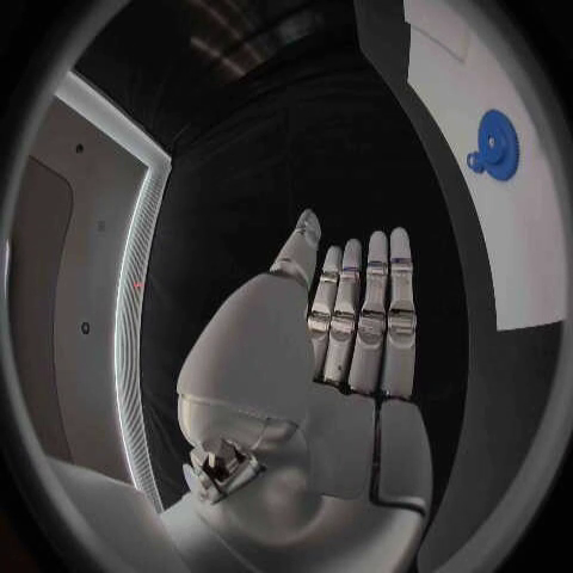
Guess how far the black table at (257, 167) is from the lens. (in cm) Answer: about 80.1 cm
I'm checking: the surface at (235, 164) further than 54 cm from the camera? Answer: yes
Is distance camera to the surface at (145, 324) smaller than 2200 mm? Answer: yes
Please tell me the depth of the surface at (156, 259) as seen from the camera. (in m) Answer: about 1.056 m
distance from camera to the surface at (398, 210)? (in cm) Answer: about 52.1 cm
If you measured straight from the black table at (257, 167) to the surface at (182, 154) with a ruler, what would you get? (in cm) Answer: about 111.6 cm
